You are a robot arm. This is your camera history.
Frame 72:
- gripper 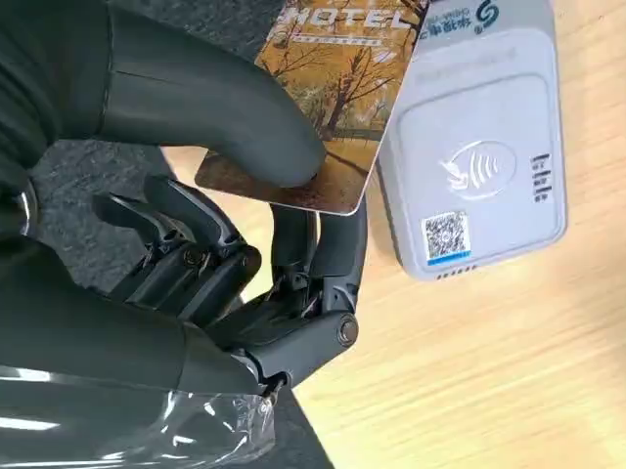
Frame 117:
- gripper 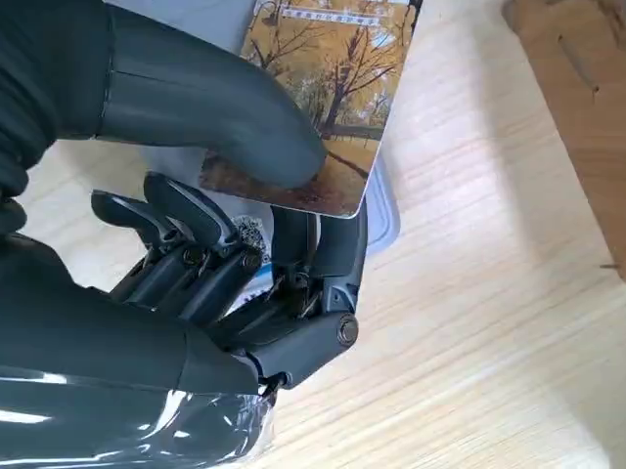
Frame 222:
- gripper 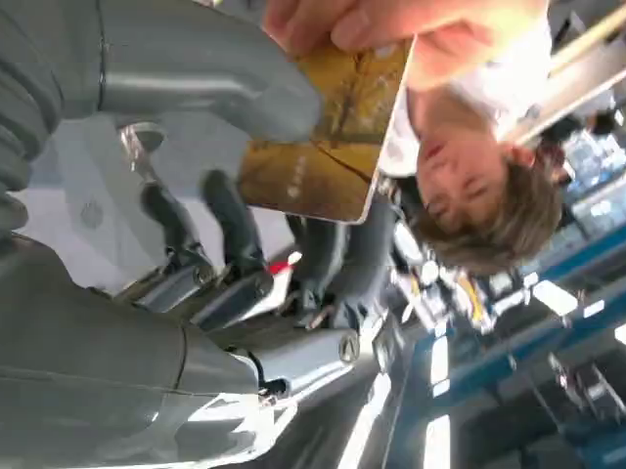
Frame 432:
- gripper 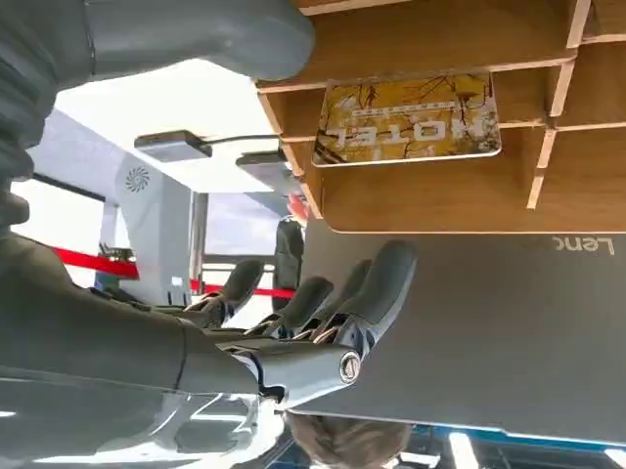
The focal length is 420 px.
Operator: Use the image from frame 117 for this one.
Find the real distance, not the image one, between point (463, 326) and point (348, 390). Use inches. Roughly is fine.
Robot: 3in
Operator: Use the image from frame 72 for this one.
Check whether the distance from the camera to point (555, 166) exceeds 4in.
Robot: Yes
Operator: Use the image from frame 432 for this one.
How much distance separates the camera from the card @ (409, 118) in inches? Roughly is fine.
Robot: 5in
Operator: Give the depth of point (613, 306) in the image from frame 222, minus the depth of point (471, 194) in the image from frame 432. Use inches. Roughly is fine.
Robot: 123in
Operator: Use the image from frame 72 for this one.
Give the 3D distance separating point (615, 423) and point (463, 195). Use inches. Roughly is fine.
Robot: 9in
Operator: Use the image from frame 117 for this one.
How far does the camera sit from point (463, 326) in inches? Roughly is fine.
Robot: 9in
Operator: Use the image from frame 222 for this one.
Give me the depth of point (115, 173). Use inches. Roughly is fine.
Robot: 57in
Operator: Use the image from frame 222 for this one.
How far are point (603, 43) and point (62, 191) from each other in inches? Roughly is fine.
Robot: 116in
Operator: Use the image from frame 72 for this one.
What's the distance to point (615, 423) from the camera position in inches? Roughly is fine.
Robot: 12in
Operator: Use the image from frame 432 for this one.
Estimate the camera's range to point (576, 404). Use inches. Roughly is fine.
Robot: 9in
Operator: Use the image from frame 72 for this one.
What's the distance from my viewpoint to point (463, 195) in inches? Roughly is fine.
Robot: 8in
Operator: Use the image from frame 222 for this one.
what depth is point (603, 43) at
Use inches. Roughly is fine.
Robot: 98in
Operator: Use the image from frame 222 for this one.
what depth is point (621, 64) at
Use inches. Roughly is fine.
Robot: 96in
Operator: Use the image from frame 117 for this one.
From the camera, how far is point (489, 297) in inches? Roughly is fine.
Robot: 9in
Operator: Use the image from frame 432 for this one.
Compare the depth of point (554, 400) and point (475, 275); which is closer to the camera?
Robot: Point (554, 400)
